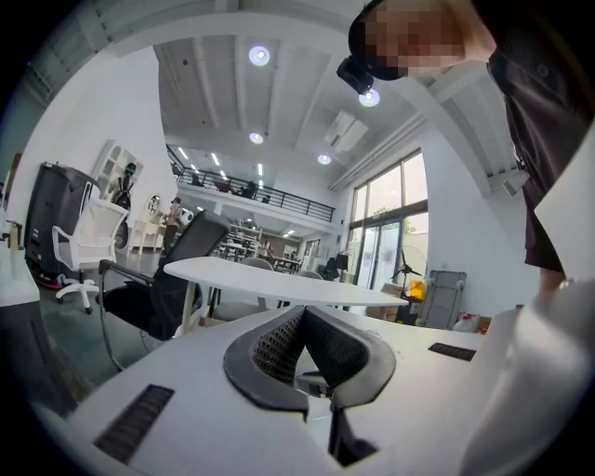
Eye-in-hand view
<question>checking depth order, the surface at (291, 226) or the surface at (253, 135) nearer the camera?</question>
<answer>surface at (253, 135)</answer>
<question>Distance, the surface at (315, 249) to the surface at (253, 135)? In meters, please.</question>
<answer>5.70</answer>
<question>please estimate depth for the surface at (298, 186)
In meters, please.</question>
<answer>6.36</answer>
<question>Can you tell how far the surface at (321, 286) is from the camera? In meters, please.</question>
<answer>0.78</answer>
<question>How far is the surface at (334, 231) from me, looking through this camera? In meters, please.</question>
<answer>6.22</answer>
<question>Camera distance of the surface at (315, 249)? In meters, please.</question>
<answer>6.88</answer>
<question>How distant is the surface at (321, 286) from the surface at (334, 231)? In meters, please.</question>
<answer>5.65</answer>
